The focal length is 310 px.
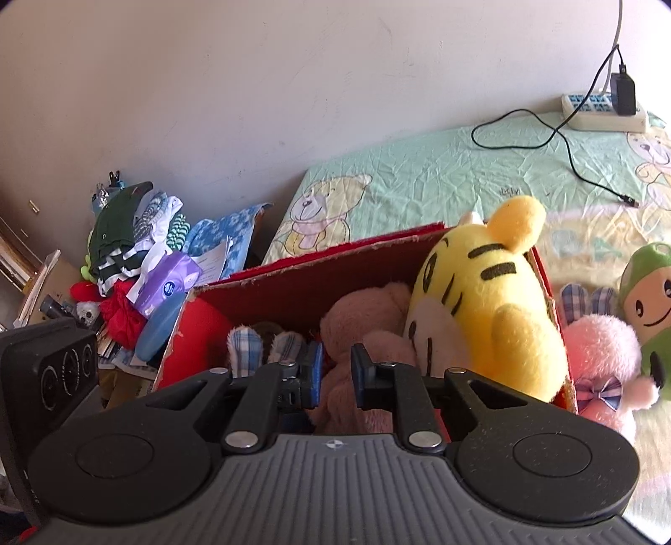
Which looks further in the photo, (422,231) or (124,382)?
(124,382)

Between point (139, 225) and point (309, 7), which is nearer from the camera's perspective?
point (309, 7)

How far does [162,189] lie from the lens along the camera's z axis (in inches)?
30.91

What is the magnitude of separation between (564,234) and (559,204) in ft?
0.173

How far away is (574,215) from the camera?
0.287 metres

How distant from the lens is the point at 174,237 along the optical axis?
2.238 feet

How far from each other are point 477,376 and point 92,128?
1.040 metres

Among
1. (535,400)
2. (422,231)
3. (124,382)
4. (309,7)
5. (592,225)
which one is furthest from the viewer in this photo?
(124,382)

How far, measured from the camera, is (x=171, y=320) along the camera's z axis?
1.576 feet

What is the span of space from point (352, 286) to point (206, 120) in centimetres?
58.3

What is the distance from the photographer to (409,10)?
1.186 feet

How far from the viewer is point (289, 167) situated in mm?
669

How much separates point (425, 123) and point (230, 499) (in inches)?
23.90

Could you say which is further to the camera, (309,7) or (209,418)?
(309,7)

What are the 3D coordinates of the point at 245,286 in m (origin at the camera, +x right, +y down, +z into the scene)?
(-0.079, 0.012, 0.264)

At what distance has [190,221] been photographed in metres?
0.872

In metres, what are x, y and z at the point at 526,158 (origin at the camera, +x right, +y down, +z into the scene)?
(0.281, -0.169, 0.380)

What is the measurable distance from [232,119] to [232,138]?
52 mm

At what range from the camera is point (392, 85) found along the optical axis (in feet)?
1.573

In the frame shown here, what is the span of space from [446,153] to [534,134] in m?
0.162

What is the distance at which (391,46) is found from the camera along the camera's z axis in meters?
0.422

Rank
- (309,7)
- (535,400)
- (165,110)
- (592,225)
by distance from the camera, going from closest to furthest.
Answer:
(535,400)
(592,225)
(309,7)
(165,110)

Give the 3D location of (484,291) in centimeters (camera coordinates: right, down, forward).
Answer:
(6.0, 0.8, 11.8)
